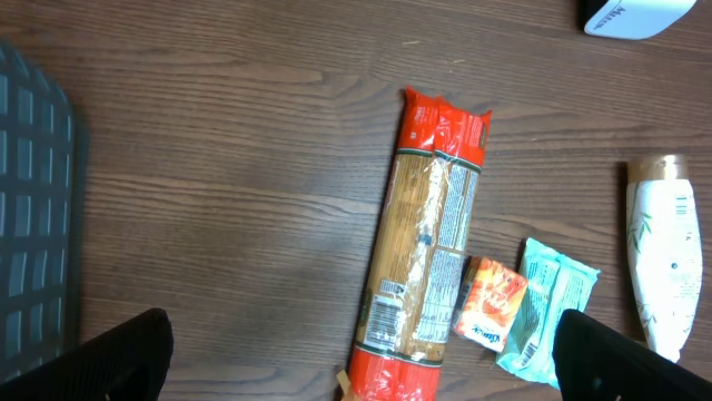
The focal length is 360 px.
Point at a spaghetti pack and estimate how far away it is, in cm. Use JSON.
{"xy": [428, 245], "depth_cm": 32.0}
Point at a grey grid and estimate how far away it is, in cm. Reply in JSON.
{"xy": [32, 223], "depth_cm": 24.6}
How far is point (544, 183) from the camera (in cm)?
38.1
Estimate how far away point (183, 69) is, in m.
0.343
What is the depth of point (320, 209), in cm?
34.9
